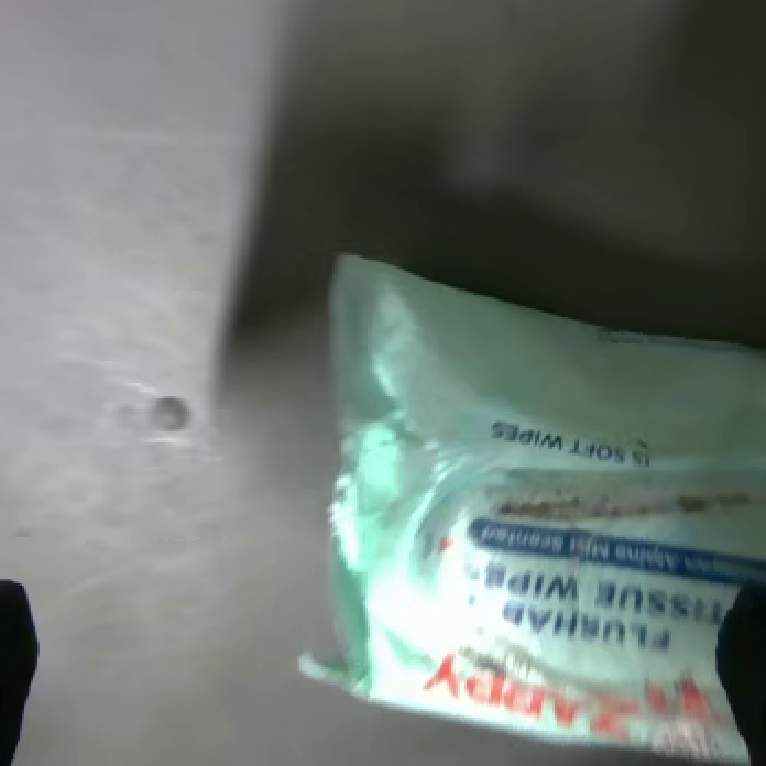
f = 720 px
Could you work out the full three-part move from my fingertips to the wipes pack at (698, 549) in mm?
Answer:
right by 47 millimeters, up by 6 millimeters and forward by 9 millimeters
